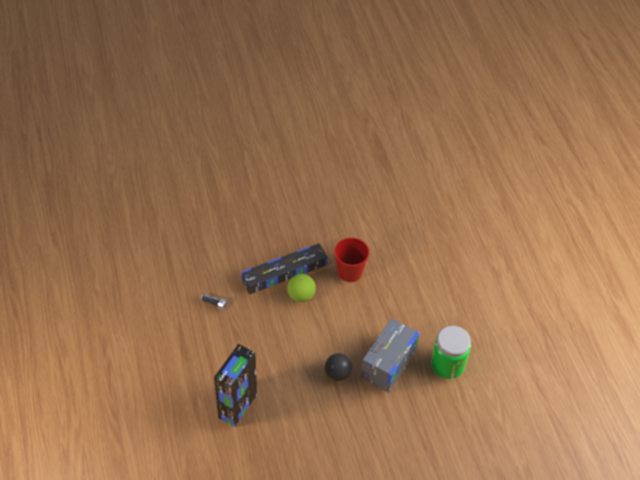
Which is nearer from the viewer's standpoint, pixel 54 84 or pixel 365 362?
pixel 365 362

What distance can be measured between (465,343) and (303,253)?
42.8 cm

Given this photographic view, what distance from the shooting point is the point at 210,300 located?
7.479 ft

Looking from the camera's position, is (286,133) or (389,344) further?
(286,133)

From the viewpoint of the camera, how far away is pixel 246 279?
229.7 centimetres

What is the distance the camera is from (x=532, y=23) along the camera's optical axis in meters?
2.86

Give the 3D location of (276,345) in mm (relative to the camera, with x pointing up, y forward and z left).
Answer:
(-222, 2239, 92)

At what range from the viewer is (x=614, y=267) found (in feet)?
7.82

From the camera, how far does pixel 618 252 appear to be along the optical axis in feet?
7.90

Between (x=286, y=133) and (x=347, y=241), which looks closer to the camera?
(x=347, y=241)

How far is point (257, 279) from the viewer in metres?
2.30

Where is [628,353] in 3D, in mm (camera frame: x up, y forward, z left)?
(-240, 2251, -653)

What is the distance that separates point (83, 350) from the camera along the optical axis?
2.22 m

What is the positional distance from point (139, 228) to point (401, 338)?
0.66 meters

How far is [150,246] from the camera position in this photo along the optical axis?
7.819 ft

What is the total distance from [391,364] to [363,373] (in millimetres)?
74

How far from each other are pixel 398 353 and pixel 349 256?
0.969 ft
